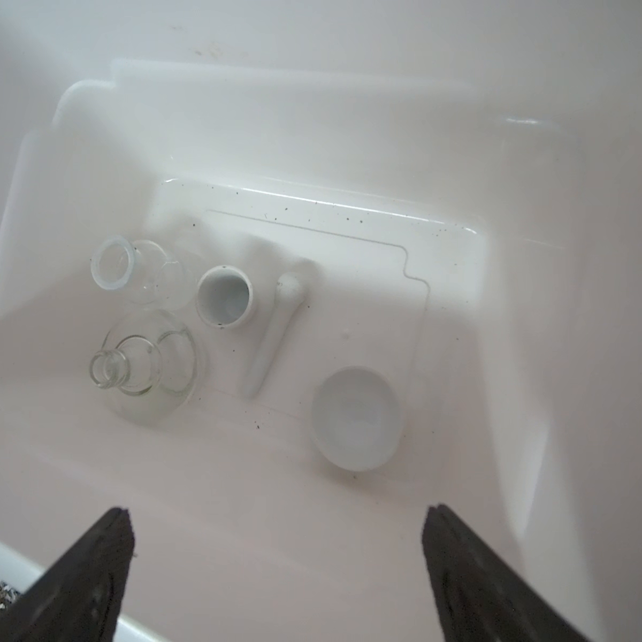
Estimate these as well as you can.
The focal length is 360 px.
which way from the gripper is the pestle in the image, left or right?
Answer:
Right
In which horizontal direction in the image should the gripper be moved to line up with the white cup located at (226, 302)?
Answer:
Left
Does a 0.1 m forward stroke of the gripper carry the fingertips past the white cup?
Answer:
No
